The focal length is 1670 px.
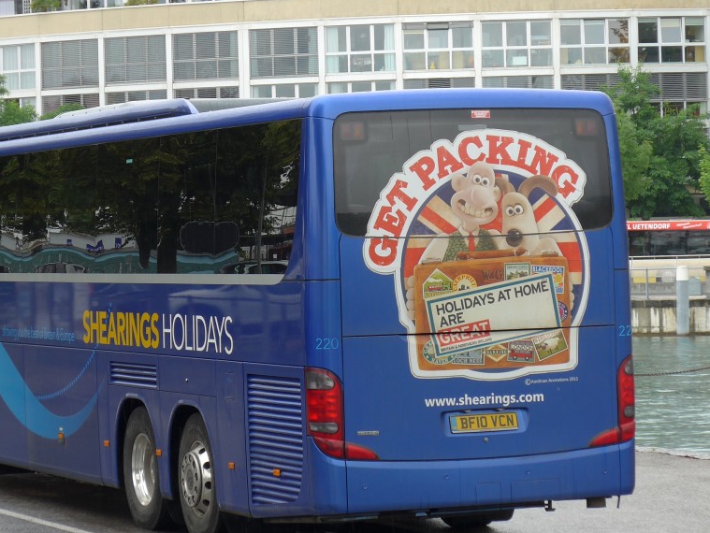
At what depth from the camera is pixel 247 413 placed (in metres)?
11.1

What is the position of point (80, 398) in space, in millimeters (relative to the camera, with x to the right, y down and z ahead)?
(-2259, 1092, 13734)

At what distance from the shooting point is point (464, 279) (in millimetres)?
10655

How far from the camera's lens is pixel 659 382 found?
4506 centimetres

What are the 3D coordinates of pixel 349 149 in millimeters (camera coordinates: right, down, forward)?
(-35, -736, 10466)

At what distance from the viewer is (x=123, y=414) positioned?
13.1 meters

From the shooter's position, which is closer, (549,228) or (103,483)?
(549,228)

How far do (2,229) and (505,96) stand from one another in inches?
230

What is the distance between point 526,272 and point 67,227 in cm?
453

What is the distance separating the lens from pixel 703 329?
66167 millimetres

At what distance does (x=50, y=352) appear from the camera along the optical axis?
1422cm

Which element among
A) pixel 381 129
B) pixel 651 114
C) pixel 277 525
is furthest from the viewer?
pixel 651 114

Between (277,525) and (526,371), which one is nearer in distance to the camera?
(526,371)

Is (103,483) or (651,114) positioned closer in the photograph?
(103,483)

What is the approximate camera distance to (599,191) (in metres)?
11.1

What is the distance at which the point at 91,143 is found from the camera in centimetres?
1341

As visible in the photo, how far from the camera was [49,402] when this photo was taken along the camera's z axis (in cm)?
1431

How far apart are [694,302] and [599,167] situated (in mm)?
57522

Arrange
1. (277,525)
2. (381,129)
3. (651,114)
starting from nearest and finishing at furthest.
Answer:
(381,129) → (277,525) → (651,114)

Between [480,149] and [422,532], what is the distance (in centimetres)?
336

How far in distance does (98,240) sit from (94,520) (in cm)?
229

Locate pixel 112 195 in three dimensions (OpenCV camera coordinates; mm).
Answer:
(-1889, -550, 12961)

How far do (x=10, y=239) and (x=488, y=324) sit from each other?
565 cm
